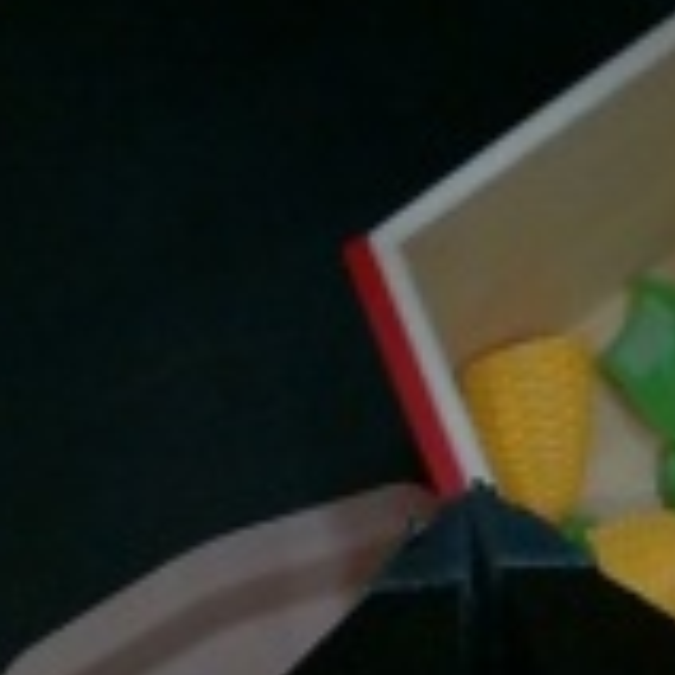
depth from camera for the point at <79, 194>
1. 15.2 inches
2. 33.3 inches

1

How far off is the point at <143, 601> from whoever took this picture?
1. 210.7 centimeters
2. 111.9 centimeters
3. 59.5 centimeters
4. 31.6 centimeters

4

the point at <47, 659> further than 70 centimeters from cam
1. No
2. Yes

1

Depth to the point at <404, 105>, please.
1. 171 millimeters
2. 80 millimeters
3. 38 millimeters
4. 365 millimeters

4

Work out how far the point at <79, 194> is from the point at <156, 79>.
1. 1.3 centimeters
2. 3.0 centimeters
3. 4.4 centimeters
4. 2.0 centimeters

3

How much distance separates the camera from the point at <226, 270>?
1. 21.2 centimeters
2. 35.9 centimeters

2

